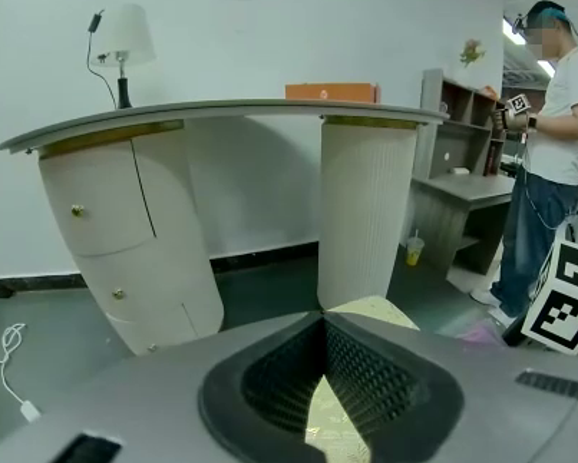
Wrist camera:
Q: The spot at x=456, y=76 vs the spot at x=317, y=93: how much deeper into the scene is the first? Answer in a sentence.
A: Subtracting the depth of the spot at x=317, y=93 from that of the spot at x=456, y=76 gives 35.2cm.
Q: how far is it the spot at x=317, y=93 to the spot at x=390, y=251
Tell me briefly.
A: Straight-line distance, the spot at x=317, y=93 to the spot at x=390, y=251: 52.4cm.
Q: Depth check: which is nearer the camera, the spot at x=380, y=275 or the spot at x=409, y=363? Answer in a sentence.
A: From the camera's viewpoint, the closer of the spot at x=380, y=275 and the spot at x=409, y=363 is the spot at x=409, y=363.
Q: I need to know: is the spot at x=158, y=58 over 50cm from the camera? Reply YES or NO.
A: YES.
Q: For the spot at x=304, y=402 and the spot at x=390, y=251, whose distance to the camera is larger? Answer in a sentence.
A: In terms of distance to the camera, between the spot at x=304, y=402 and the spot at x=390, y=251 the larger belongs to the spot at x=390, y=251.
